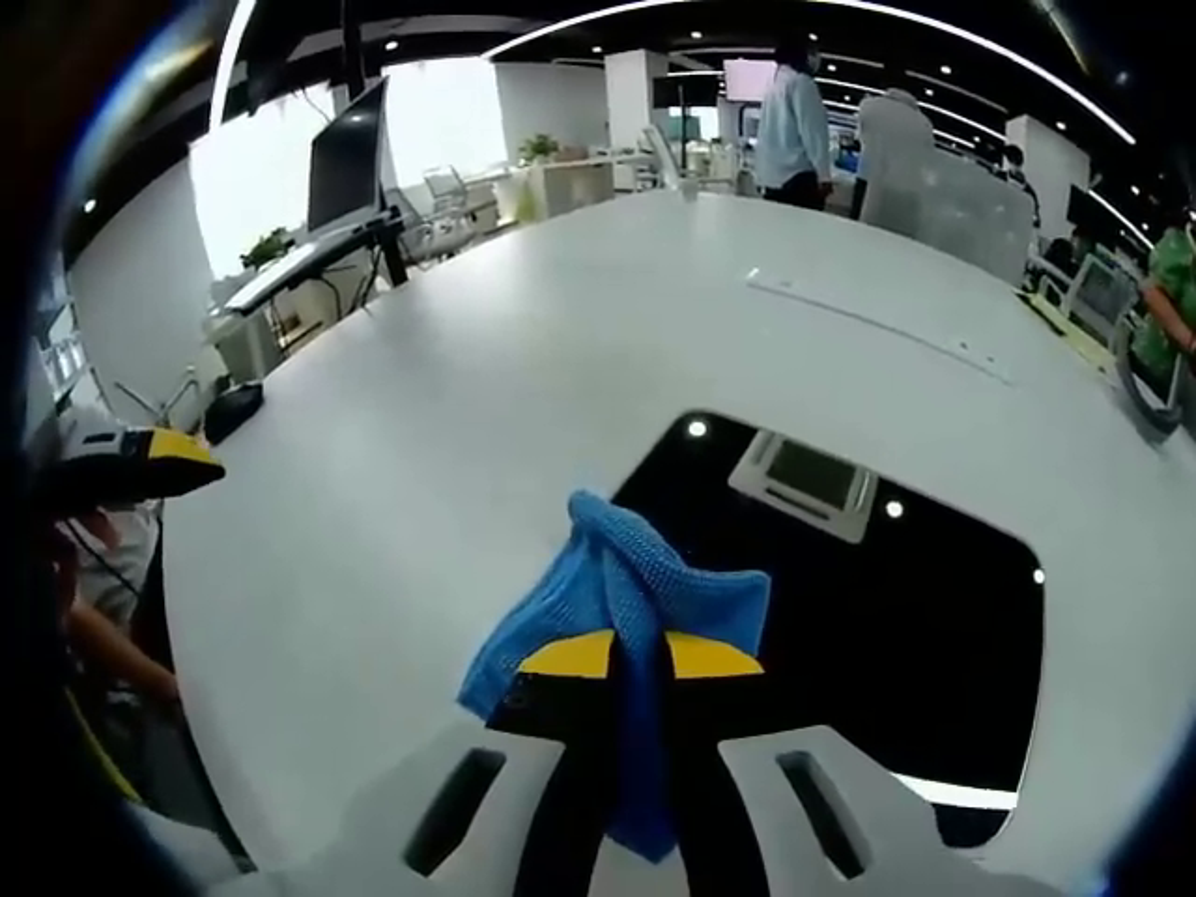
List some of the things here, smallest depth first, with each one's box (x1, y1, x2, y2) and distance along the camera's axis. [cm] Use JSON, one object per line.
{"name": "white office chair", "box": [643, 125, 684, 191], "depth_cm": 170.5}
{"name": "white office chair", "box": [424, 166, 467, 215], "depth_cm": 280.3}
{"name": "green potted plant", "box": [520, 133, 561, 164], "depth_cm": 290.2}

